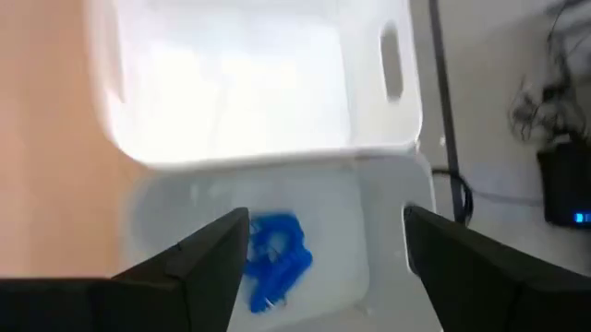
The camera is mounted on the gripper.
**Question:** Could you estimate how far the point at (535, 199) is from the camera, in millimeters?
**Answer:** 1734 mm

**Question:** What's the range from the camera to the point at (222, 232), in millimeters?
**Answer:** 82 mm

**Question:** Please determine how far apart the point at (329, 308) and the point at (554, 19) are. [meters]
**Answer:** 2.676 m

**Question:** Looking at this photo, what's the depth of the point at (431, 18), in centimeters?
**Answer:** 153.2 cm

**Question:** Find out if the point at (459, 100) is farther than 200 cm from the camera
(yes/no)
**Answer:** No

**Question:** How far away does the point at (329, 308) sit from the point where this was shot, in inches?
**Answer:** 10.0 in

